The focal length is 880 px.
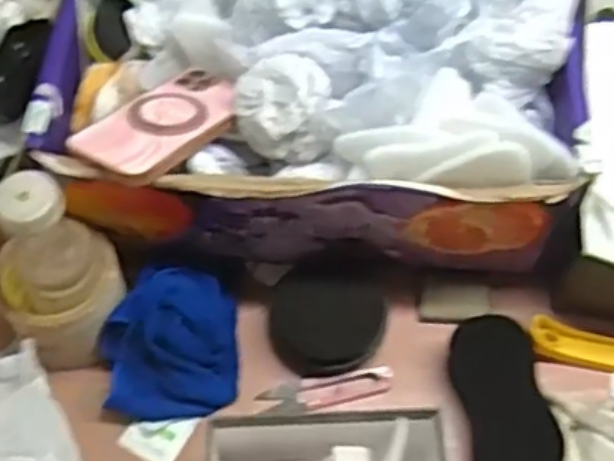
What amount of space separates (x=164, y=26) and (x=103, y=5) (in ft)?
0.18

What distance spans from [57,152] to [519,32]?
0.34 metres

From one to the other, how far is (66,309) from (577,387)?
392mm

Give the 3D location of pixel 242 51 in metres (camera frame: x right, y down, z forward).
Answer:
(-0.049, -0.136, 0.666)

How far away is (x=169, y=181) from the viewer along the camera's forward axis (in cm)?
61.7

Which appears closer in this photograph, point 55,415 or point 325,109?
point 55,415

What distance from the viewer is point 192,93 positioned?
68.3cm

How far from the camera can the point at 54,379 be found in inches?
26.41

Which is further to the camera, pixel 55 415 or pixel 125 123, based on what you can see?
pixel 125 123

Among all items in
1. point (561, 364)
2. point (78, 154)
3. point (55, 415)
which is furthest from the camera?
point (561, 364)

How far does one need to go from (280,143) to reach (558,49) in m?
0.21

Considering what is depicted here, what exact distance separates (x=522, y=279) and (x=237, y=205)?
251 mm

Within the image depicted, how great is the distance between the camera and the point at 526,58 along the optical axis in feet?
2.06

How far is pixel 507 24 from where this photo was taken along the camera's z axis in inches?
24.85

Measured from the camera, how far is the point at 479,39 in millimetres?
625

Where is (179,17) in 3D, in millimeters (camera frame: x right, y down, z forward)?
(-100, -167, 684)

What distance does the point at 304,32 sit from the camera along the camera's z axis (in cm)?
65.2

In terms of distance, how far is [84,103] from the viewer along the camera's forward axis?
2.220 feet

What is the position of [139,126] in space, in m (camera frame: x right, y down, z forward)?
(-0.122, -0.076, 0.639)

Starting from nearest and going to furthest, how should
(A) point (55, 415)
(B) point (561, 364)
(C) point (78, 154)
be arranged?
(A) point (55, 415) < (C) point (78, 154) < (B) point (561, 364)

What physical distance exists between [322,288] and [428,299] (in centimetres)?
8.9

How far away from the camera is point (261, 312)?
70.8cm

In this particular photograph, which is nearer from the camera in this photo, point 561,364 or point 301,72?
point 301,72
